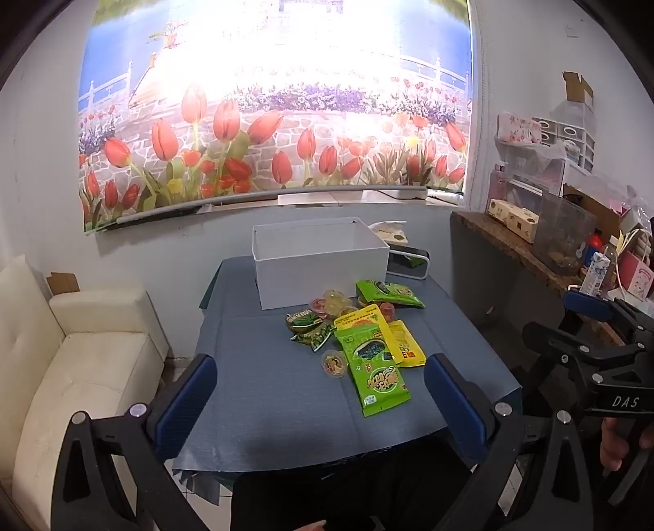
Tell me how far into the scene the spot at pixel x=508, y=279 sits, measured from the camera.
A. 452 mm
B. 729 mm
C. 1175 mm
C
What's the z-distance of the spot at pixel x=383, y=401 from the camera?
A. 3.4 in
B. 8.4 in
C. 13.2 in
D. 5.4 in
C
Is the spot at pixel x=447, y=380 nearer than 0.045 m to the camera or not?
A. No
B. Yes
A
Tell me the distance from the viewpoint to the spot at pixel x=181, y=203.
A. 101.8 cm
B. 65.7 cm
B
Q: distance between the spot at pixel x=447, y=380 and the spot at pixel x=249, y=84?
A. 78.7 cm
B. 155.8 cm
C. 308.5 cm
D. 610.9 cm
A
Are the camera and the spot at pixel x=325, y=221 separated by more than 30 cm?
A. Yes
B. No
A
